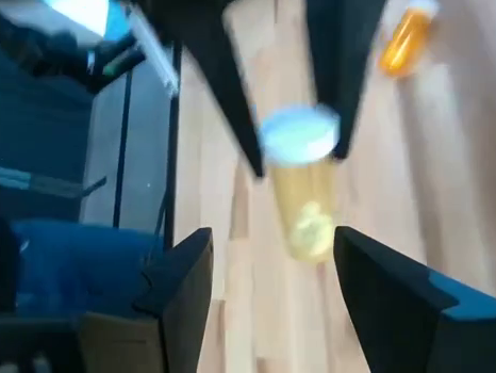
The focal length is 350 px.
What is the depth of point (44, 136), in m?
2.21
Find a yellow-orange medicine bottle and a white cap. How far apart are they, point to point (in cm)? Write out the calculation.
Yellow-orange medicine bottle: pixel (406, 46), depth ≈ 32.0 cm
White cap: pixel (427, 6), depth ≈ 30.6 cm
Offset across the image ≈ 3.2 cm
Depth offset = 32.0 - 30.6 = 1.4 cm
Distance = sqrt(offset across the image^2 + depth offset^2) = sqrt(3.2^2 + 1.4^2) = 3.5 cm
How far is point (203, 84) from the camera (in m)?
0.51
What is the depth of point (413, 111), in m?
0.31
